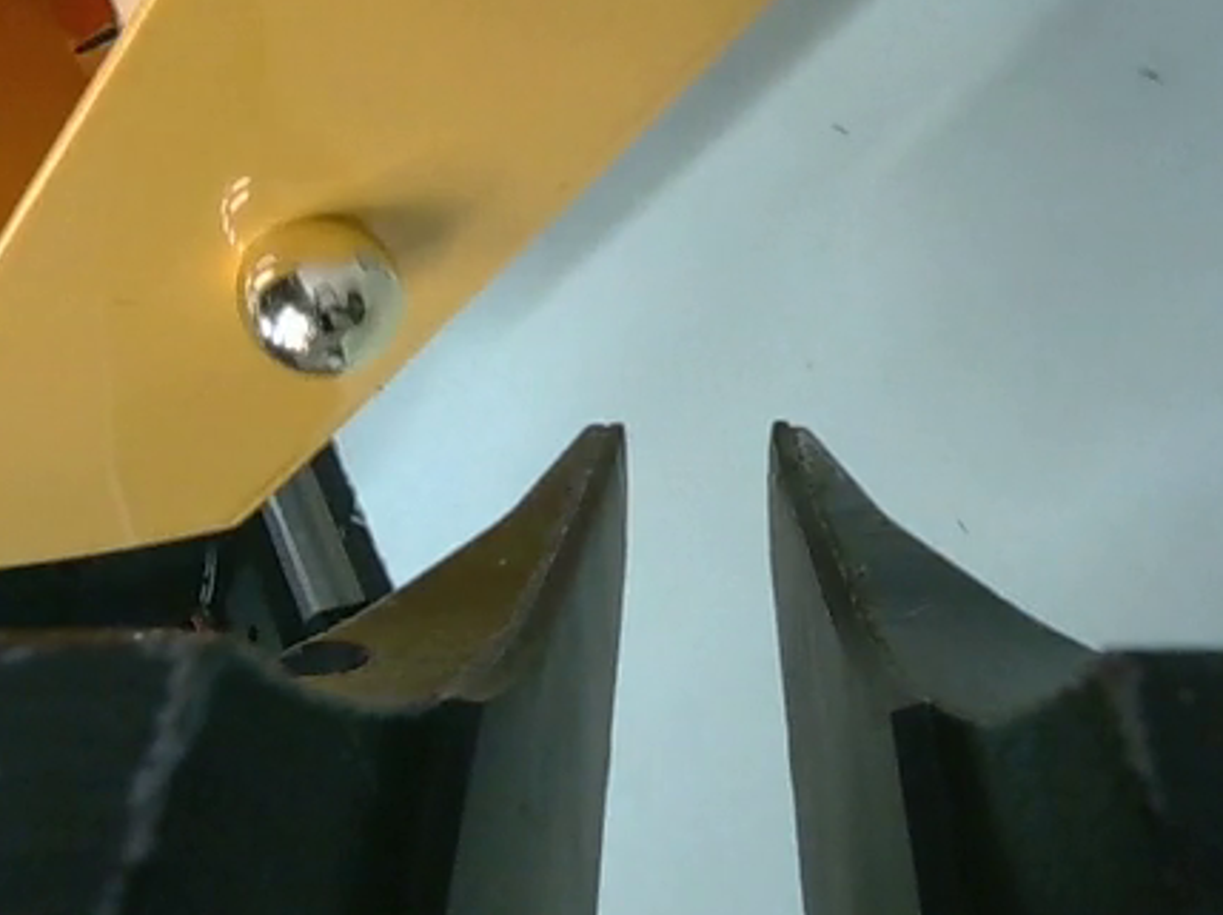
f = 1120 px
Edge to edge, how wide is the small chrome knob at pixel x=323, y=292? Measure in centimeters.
~2.2 centimeters.
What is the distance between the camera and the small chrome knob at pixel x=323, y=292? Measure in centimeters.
~15.7 centimeters.
